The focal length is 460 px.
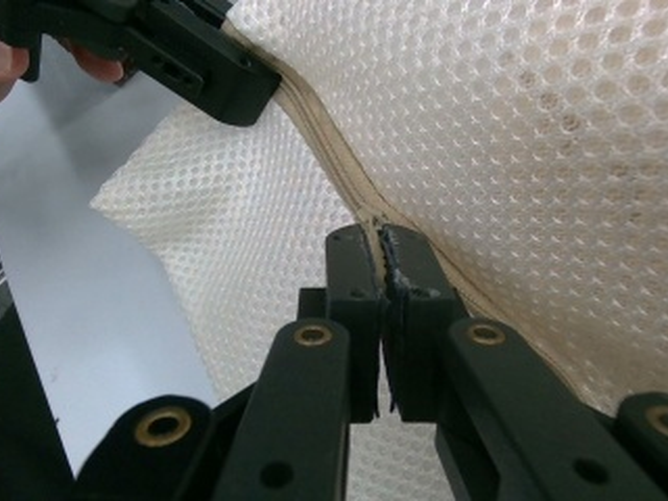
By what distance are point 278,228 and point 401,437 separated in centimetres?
8.5

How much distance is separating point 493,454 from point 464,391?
0.034 ft

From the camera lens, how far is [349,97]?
0.468 feet

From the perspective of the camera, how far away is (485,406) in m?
0.057

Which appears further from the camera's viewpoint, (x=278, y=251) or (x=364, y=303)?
(x=278, y=251)

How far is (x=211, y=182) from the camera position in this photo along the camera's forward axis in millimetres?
184

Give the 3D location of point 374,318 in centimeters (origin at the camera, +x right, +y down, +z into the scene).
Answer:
(0.7, 1.2, 7.7)

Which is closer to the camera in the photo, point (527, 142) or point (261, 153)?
point (527, 142)

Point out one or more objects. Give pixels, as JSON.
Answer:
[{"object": "mesh", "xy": [581, 134]}]

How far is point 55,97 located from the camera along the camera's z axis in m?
0.295

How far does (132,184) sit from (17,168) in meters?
0.147

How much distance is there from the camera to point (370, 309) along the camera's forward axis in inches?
3.03

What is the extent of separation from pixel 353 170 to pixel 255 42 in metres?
0.066

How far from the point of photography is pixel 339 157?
142 millimetres

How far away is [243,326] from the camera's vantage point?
16.8 cm

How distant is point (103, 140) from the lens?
26.0 centimetres

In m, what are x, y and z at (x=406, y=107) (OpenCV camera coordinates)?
(0.020, -0.040, 0.127)
